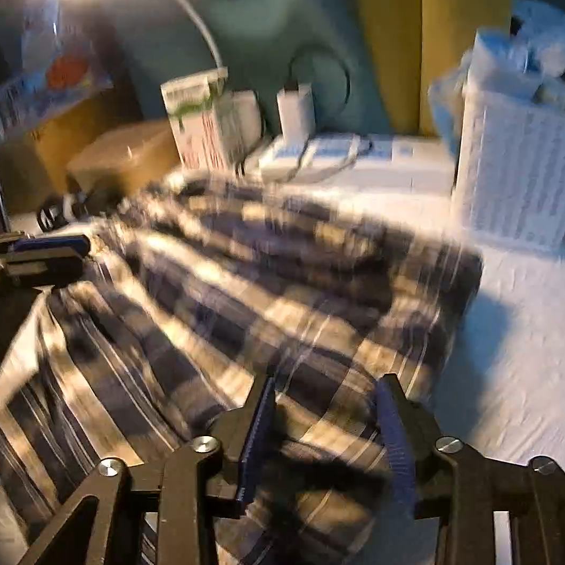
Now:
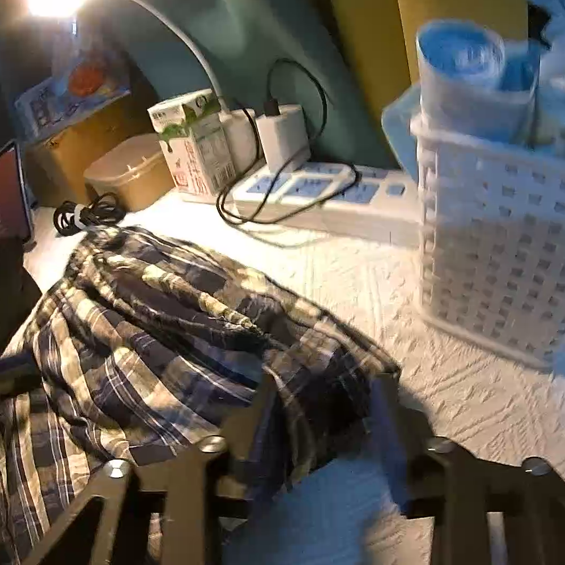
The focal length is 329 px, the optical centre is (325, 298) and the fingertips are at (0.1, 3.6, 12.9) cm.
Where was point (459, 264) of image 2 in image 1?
[493, 185]
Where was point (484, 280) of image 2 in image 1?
[509, 195]
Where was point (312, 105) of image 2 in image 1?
[331, 85]
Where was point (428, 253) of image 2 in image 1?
[471, 179]
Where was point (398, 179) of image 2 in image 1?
[407, 142]
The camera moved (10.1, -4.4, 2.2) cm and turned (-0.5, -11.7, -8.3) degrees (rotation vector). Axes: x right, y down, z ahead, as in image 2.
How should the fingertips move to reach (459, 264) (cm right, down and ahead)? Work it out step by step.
In image 1: (493, 185)
Lens distortion: too large to triangulate
Depth ≈ 14.5 cm
Right of the camera ≈ 6.3 cm
Down from the camera ≈ -1.6 cm
Offset = (right, down, depth) - fingertips = (6.3, -1.6, 14.5) - (0.1, 3.6, 12.9) = (6.2, -5.2, 1.6) cm
Would closing now pinch that exact spot? no
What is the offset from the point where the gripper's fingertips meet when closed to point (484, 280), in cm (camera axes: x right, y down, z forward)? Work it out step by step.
In image 1: (509, 195)
Lens distortion: too large to triangulate
Depth ≈ 14.2 cm
Right of the camera ≈ 7.5 cm
Down from the camera ≈ -0.8 cm
Offset = (right, down, depth) - fingertips = (7.5, -0.8, 14.2) - (0.1, 3.6, 12.9) = (7.4, -4.4, 1.3) cm
Would closing now pinch that exact spot? no
